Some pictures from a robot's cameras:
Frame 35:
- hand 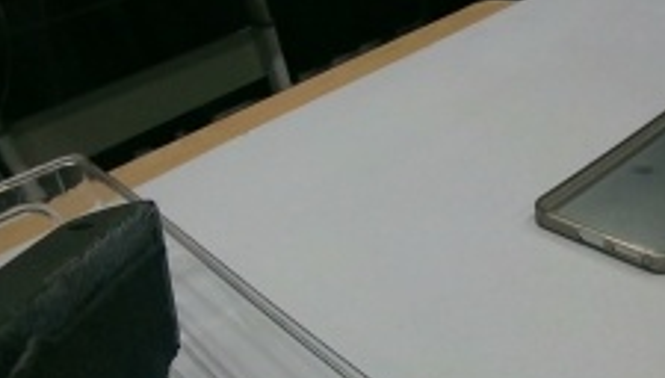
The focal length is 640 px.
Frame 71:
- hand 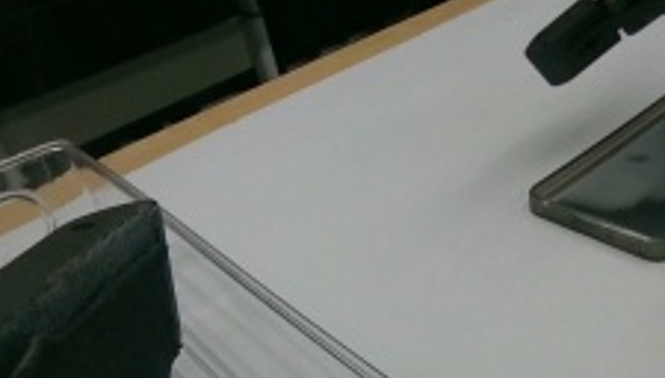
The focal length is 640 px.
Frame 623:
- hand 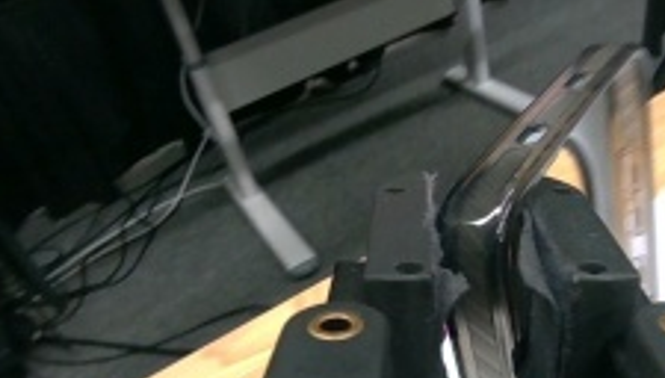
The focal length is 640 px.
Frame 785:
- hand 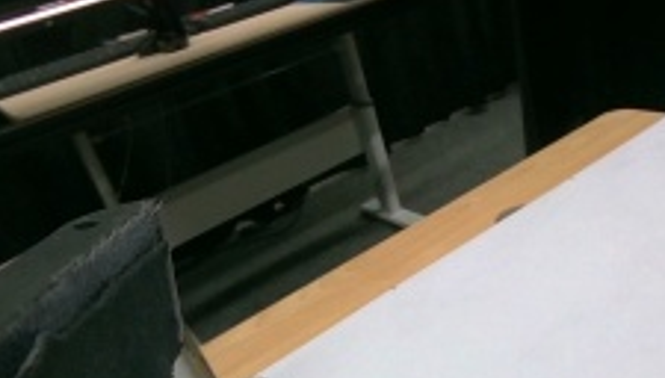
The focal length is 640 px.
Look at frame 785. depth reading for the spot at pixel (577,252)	17.1 inches
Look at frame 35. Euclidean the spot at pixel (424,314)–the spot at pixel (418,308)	0.2 inches
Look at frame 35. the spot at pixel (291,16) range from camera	98.4 inches
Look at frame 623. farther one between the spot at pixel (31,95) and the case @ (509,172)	The spot at pixel (31,95)
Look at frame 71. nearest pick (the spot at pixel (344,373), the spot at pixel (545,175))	The spot at pixel (344,373)
